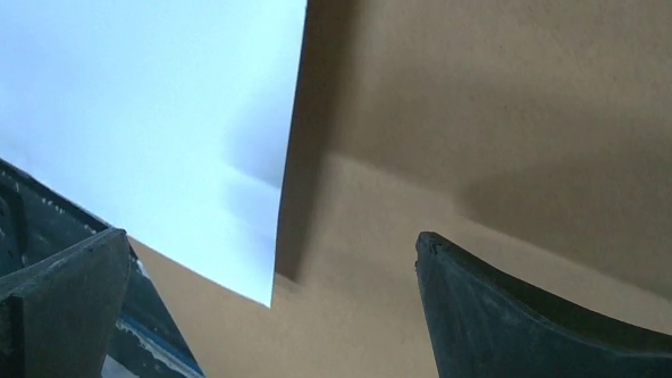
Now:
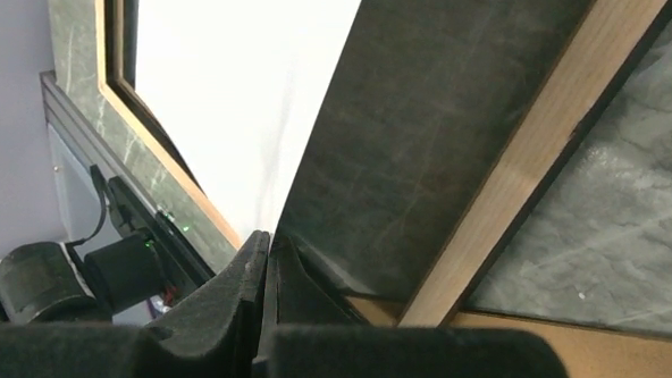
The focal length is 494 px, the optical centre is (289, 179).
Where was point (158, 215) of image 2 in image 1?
out of view
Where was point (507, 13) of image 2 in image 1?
out of view
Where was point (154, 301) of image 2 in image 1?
out of view
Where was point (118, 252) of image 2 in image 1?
out of view
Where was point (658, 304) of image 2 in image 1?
out of view
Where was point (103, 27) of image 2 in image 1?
out of view
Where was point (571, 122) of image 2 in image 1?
out of view
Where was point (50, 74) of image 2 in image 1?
out of view
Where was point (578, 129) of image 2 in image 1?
out of view
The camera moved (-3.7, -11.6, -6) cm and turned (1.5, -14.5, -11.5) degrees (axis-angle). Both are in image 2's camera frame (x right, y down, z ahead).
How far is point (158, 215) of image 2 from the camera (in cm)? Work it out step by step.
Same point in image 1: out of view, so can't triangulate
Depth: about 46.9 cm
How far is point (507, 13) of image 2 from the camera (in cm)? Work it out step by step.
Same point in image 1: out of view, so can't triangulate
Depth: about 17.3 cm
